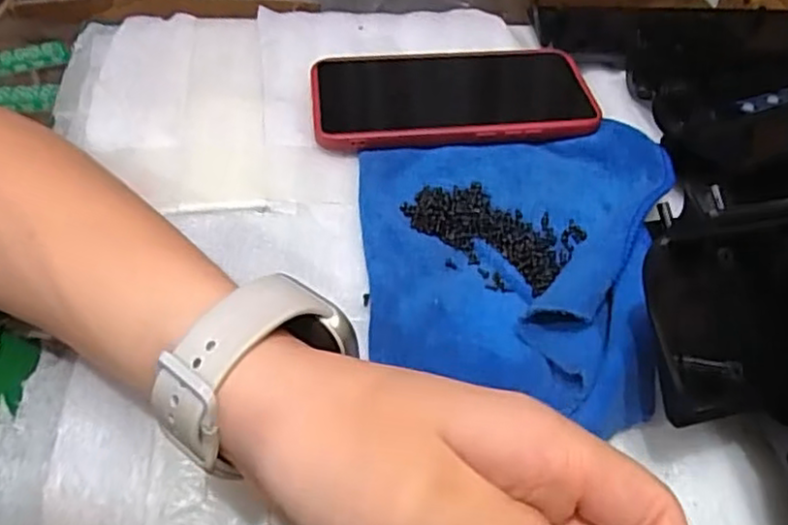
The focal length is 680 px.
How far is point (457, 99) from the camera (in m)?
0.40
